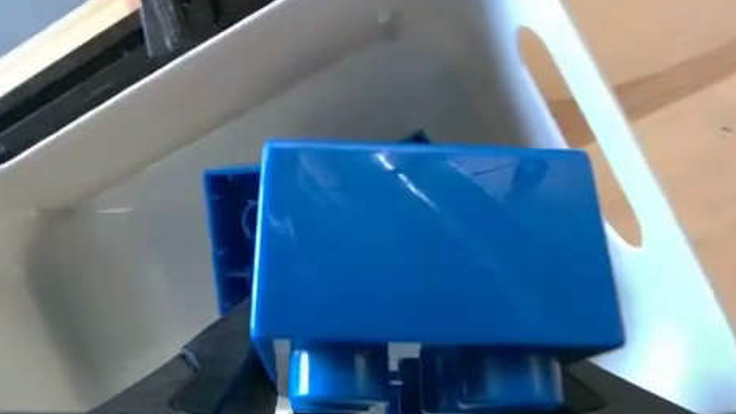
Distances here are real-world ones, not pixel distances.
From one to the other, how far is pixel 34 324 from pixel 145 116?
0.331ft

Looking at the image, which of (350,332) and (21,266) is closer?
(350,332)

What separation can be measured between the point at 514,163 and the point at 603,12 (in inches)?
5.81

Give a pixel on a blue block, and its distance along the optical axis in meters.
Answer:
[425,277], 0.062 meters

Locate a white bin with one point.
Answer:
(89,277)

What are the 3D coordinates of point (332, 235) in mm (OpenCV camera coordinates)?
(-4, 3, 62)

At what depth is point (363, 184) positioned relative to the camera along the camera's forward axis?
2.54 inches

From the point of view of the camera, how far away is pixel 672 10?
0.185 metres

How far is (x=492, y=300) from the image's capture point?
6.1 cm

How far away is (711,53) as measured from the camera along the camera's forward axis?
18.4 cm

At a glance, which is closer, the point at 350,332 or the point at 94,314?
the point at 350,332

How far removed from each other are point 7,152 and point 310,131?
0.393ft

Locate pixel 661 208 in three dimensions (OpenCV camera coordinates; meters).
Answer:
(0.057, 0.000, 0.107)

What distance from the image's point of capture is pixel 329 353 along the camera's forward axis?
0.060 m

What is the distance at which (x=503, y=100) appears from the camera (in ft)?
0.602

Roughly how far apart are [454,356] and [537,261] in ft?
0.049

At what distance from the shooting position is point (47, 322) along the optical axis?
0.195m

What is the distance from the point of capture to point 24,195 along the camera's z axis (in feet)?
0.558
